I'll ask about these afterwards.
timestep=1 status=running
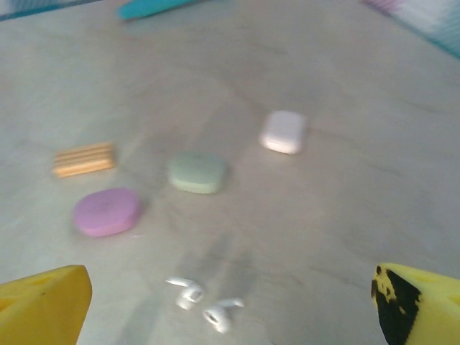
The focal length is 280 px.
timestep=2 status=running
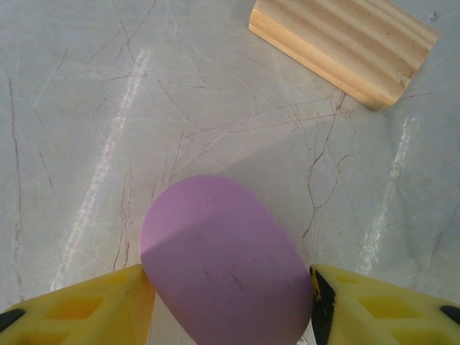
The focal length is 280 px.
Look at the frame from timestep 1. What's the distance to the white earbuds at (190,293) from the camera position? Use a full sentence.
The white earbuds at (190,293) appears at a camera distance of 9.2 inches.
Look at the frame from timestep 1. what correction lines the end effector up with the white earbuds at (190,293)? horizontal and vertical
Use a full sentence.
Lining the jaws up with the white earbuds at (190,293) requires a translation of 1.2 inches to the left and 4.7 inches down.
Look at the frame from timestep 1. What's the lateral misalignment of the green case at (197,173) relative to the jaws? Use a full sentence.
The sideways correction needed to align the end effector with the green case at (197,173) is 1.2 inches to the left.
